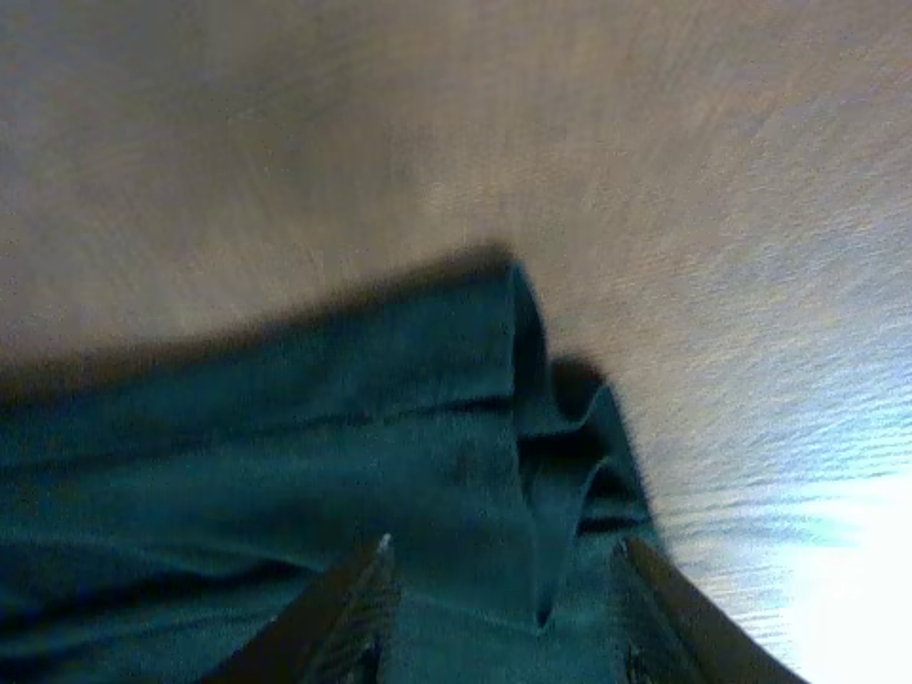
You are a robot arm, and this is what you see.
Input: So is the garment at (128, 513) left of the fingers, or right of them?
Output: Left.
Input: How far does the arm still need to advance before the fingertips are even with the garment?
Output: 11.4cm.
